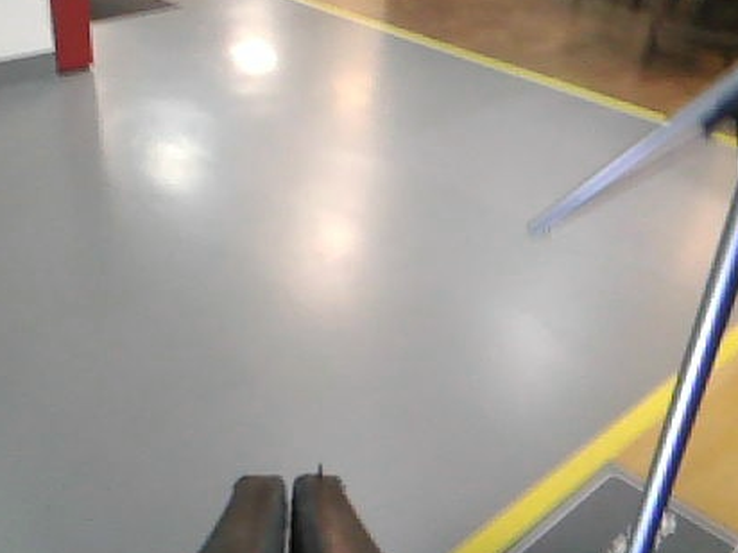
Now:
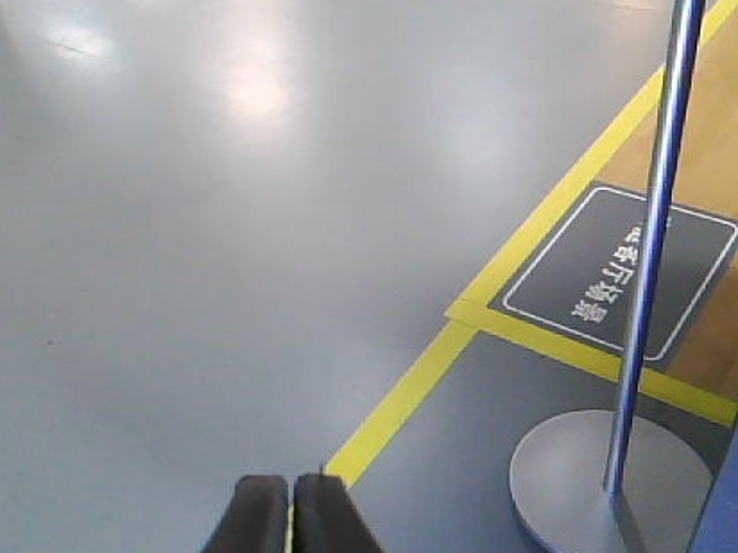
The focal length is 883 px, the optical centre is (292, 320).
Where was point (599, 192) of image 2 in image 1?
[612, 479]
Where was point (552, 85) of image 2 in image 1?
[592, 349]
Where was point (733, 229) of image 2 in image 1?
[734, 549]
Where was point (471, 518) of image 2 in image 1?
out of view
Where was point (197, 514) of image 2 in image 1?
out of view
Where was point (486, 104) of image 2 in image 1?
[524, 354]
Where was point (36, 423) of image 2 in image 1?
out of view
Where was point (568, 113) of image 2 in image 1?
[601, 383]
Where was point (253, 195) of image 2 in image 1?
[281, 396]
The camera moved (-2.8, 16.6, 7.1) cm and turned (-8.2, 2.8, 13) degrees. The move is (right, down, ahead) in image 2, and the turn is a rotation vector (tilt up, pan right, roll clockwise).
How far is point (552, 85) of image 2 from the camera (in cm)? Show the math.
Same point in image 1: (592, 349)
Lens distortion: small
Corrected for the turn = (592, 349) rotated by (8.2, -2.8, -13) degrees = (532, 160)
Shift in y = 160 − 85 = 75 px
Pixels from centre = 160 − 320 = -160 px
Depth = (focal length × move down − pixels from centre × move ahead) / shift = (883 × 16.6 − (-160) × 7.1) / 75 = (14657.8 − (-1136)) / 75 = 15793.8 / 75 = 210.6 cm
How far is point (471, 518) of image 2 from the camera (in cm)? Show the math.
Same point in image 1: out of view, so can't triangulate
Estimated depth ≈ 123.8 cm
